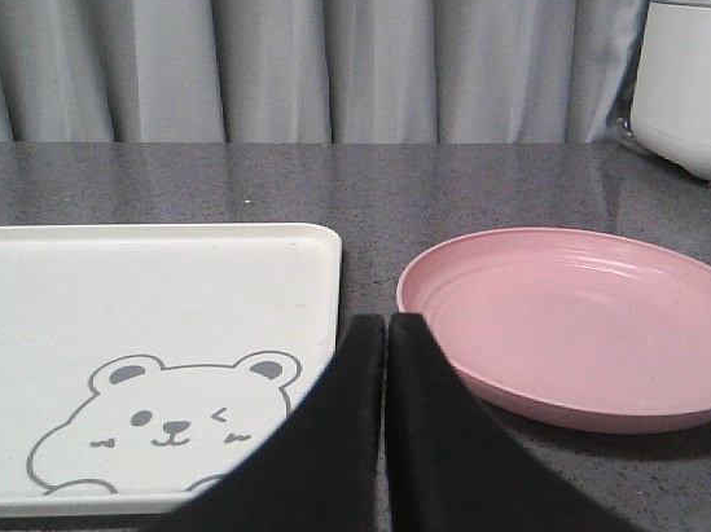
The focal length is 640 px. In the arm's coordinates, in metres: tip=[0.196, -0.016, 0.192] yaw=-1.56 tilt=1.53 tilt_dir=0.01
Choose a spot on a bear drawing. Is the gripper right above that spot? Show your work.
Bear drawing: pixel (159, 427)
Going straight down, the gripper lands: below the picture
Gap right in the picture ≈ -0.101 m
Gap up in the picture ≈ 0.130 m
Picture right, in the arm's axes = (cos(yaw), sin(yaw)) = (cos(-1.56), sin(-1.56)) = (0.011, -1.000)
Picture up, in the arm's axes = (-sin(yaw), cos(yaw)) = (1.000, 0.011)
Move = gap right · picture right + gap up · picture up = -0.101 · (0.011, -1.000) + 0.130 · (1.000, 0.011) = (0.129, 0.102) m
Goal = tip + move = (0.196, -0.016) + (0.129, 0.102) = (0.325, 0.086) m
Distance to move = √(0.129² + 0.102²) = 0.164 m
Lined up (within 0.02 m)? 0.164 ≥ 0.02, so no
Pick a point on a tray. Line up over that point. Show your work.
Tray: pixel (145, 351)
Going straight down, the gripper lands: below the picture
Gap right in the picture ≈ -0.128 m
Gap up in the picture ≈ 0.190 m
Picture right, in the arm's axes = (cos(yaw), sin(yaw)) = (cos(-1.56), sin(-1.56)) = (0.011, -1.000)
Picture up, in the arm's axes = (-sin(yaw), cos(yaw)) = (1.000, 0.011)
Move = gap right · picture right + gap up · picture up = -0.128 · (0.011, -1.000) + 0.190 · (1.000, 0.011) = (0.189, 0.130) m
Goal = tip + move = (0.196, -0.016) + (0.189, 0.130) = (0.385, 0.114) m
Distance to move = √(0.189² + 0.130²) = 0.229 m
Lined up to begin with (within 0.02 m)? 0.229 ≥ 0.02, so no
